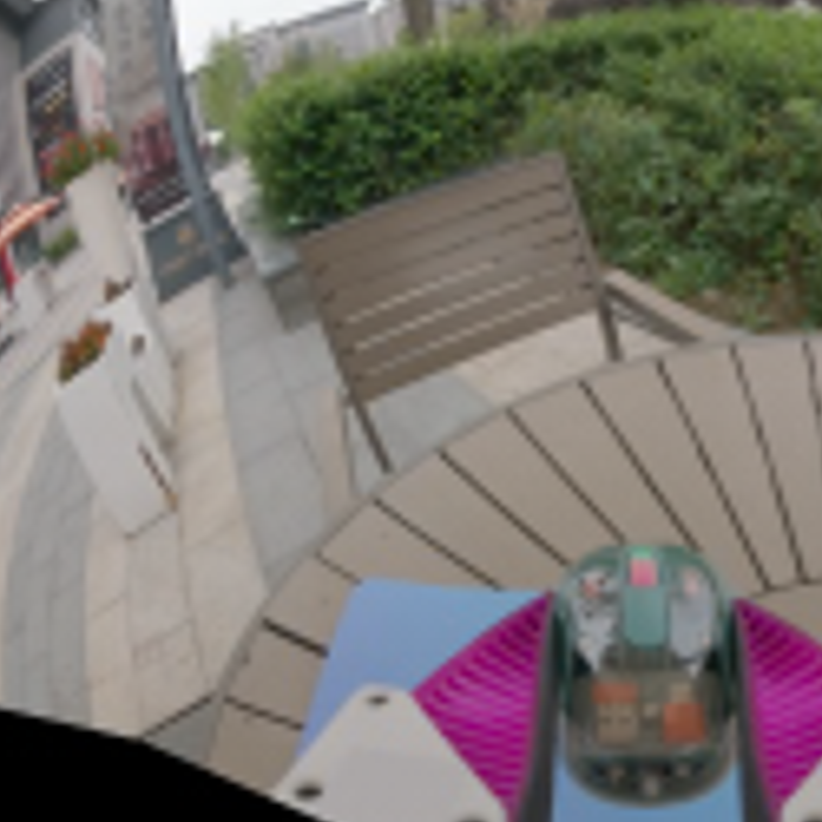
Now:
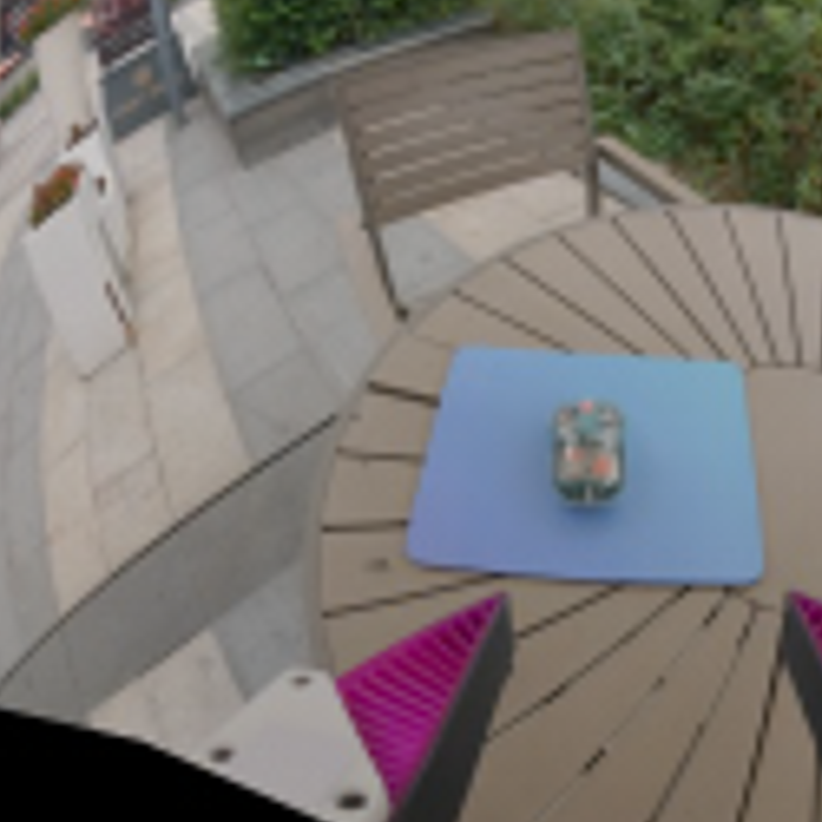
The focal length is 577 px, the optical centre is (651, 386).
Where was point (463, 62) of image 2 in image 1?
[437, 207]
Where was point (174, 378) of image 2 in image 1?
[213, 547]
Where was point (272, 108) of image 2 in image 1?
[308, 269]
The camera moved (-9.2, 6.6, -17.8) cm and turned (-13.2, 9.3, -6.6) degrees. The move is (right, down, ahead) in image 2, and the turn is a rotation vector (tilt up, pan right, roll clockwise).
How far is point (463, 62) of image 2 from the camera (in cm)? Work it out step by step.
In image 1: (437, 207)
Lens distortion: too large to triangulate
Depth ≈ 89.1 cm
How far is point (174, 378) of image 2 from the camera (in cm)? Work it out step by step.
In image 1: (213, 547)
Lens distortion: too large to triangulate
Depth ≈ 135.6 cm
